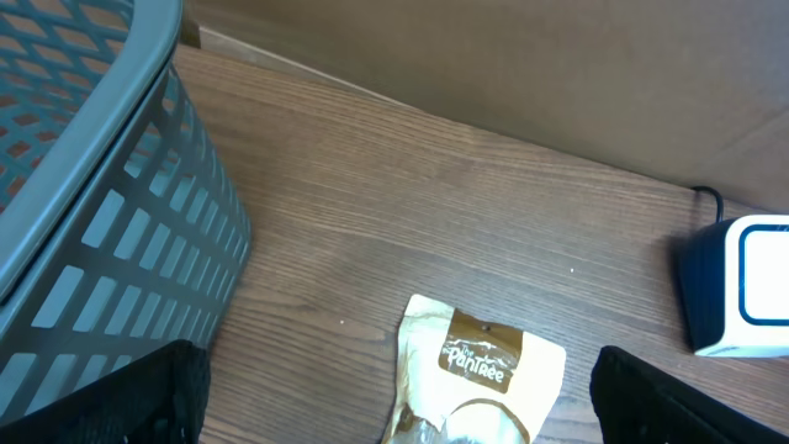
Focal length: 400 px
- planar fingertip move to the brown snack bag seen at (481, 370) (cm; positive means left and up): -7.6, -20.3
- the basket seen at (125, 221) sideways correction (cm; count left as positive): +12.7
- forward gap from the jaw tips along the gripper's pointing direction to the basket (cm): 9.7
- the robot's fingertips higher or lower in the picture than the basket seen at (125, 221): lower
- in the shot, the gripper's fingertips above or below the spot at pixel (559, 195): below
